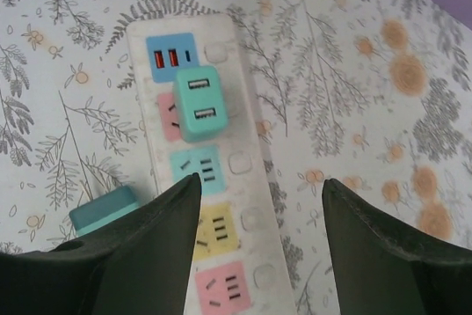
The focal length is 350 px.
the power strip seen at <241, 311> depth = 240 mm.
TCP approach offset of the blue end socket seen at <172, 53> = 125 mm.
the blue end socket seen at <172, 53> L-R distance from jaws = 65 mm to the left.
Euclidean distance to the small teal plug seen at <110, 207> from fingertips = 130 mm.
